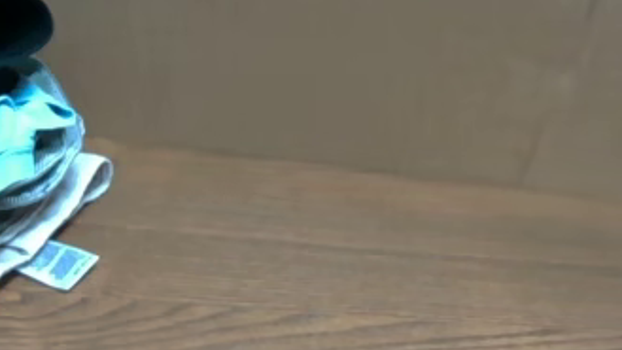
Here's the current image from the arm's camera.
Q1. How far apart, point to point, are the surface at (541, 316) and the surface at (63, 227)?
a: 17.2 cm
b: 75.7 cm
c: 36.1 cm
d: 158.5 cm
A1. c

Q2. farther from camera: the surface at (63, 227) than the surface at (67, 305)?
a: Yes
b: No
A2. a

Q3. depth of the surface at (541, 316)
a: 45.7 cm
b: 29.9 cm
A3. a

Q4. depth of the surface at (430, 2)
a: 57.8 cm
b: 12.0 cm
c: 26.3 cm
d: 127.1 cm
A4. a

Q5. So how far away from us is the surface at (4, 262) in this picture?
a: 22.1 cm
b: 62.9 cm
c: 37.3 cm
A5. c

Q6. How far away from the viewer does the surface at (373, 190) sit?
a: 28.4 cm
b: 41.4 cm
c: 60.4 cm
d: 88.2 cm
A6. c

